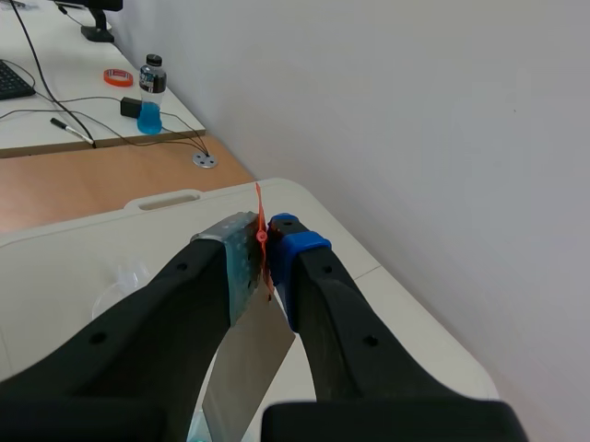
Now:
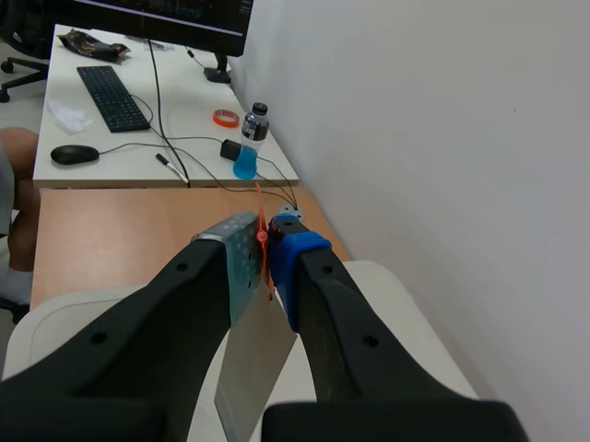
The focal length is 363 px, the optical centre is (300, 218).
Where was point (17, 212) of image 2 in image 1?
out of view
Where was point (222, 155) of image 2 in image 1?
[123, 113]
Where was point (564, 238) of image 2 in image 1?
[422, 131]
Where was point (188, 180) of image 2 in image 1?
[93, 140]
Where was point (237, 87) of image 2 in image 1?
[122, 44]
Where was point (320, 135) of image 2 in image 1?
[218, 82]
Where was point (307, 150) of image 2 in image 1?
[208, 99]
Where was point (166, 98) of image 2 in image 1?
[45, 60]
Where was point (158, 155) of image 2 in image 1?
[52, 119]
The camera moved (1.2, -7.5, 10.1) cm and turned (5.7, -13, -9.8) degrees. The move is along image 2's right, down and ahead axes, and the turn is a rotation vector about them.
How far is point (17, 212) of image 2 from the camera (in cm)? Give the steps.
Match in image 1: out of view, so can't triangulate
Depth ≈ 109.6 cm
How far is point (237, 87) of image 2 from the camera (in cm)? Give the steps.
Match in image 1: (122, 44)
Lens distortion: small
Corrected for the turn = (122, 44) rotated by (-5.7, 13, 9.8) degrees = (245, 79)
Shift in x = 245 - 237 = 8 px, too small to triangulate
Depth ≈ 157.0 cm
